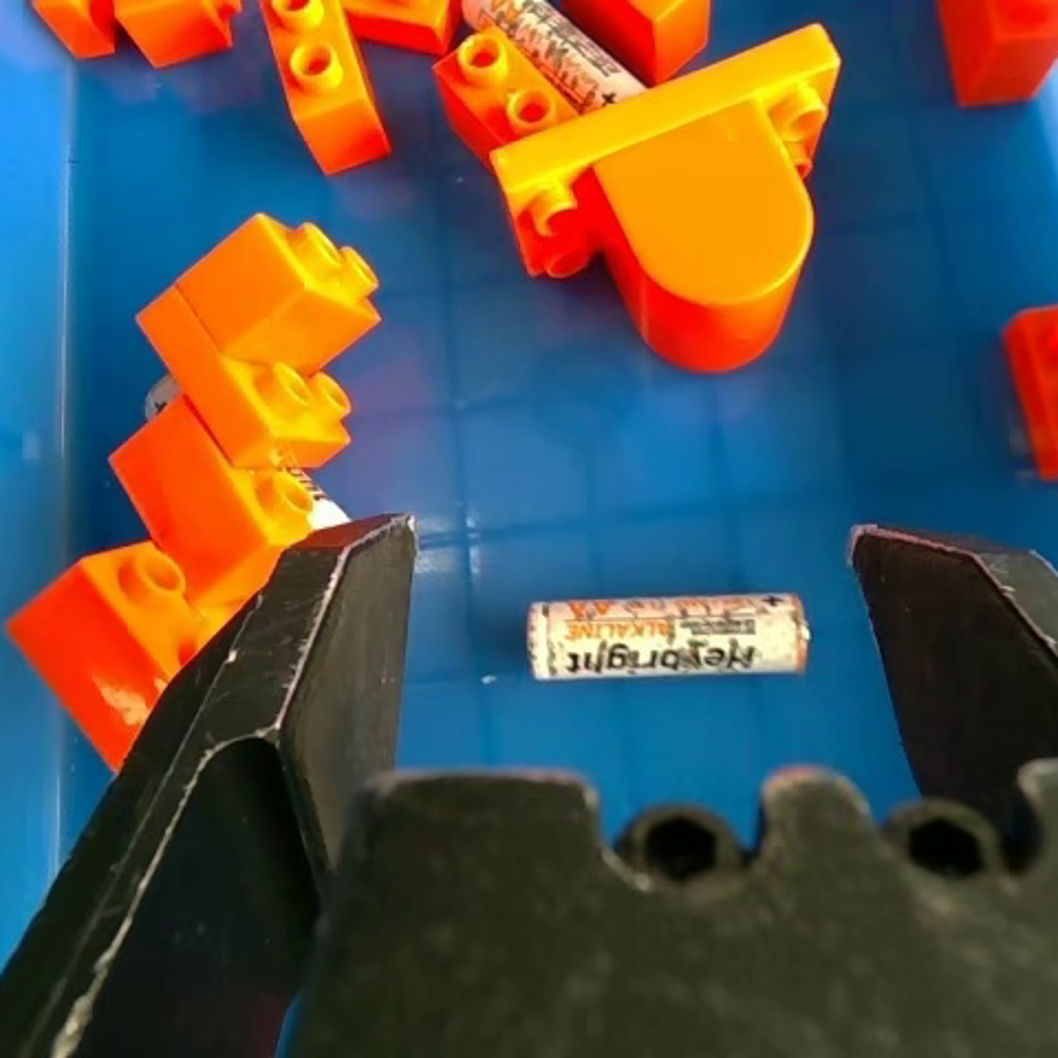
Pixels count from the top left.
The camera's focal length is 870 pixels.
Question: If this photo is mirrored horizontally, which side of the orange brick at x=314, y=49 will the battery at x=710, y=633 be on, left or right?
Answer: left

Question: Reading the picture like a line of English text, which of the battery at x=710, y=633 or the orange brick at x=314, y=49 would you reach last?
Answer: the battery

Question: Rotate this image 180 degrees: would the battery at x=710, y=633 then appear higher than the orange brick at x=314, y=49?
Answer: yes

